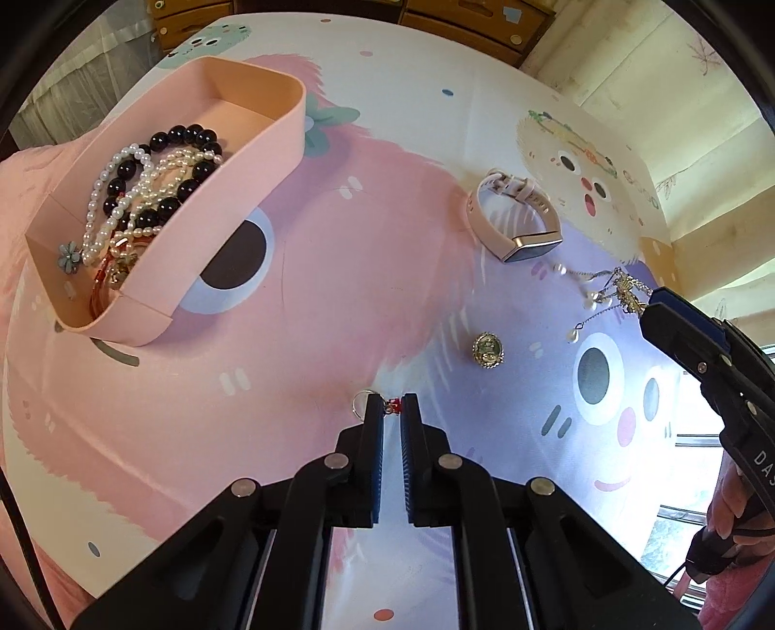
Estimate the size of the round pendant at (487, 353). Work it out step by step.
Real size ≈ 2.0 cm
Edges: (486, 332), (489, 368)
Size in pixels = √((489 − 486)² + (368 − 332)²) = 36 px
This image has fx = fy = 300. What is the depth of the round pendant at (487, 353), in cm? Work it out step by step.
Distance = focal length × real size / size in pixels = 300 × 2.0 / 36 = 16.7 cm
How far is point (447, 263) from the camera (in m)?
0.164
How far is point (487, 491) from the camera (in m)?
0.065
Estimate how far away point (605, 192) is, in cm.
21.9
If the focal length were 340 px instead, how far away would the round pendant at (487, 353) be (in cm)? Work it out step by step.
Distance = focal length × real size / size in pixels = 340 × 2.0 / 36 = 18.9 cm
